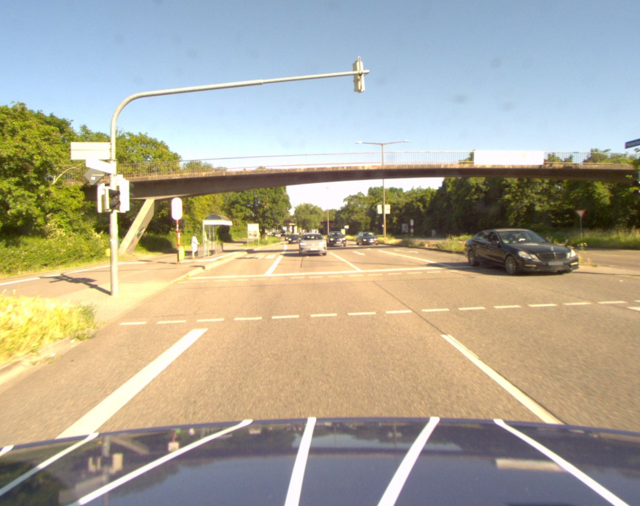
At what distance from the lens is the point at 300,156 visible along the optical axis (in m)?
24.6

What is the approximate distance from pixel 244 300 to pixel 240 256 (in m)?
18.7

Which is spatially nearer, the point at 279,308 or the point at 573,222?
the point at 279,308

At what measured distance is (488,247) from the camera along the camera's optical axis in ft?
43.5

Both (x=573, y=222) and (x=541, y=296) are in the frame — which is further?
(x=573, y=222)

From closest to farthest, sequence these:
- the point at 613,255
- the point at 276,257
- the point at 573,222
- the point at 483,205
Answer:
the point at 613,255
the point at 276,257
the point at 573,222
the point at 483,205

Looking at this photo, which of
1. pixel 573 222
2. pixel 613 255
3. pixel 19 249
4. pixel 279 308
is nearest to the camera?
pixel 279 308

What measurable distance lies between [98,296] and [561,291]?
12354 mm

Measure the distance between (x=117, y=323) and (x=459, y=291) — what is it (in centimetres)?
807

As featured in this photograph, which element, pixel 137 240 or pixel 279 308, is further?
pixel 137 240

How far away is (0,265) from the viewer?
14.1m

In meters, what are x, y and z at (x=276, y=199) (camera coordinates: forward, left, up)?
(54.97, 6.66, 8.21)

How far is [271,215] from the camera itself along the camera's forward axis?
183 ft

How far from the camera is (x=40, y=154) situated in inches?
574

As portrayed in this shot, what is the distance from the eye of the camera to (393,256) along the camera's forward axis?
22671 mm

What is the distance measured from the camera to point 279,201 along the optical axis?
183 ft

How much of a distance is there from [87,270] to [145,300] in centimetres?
1096

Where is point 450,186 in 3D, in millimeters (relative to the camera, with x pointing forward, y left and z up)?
(69218, -24758, 12795)

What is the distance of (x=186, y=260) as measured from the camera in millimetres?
22709

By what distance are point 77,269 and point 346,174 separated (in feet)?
57.1

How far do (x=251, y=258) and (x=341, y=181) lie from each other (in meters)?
8.92

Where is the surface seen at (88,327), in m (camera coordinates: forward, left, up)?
(6.51, 4.16, -1.33)

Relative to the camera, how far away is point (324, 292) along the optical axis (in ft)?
33.8
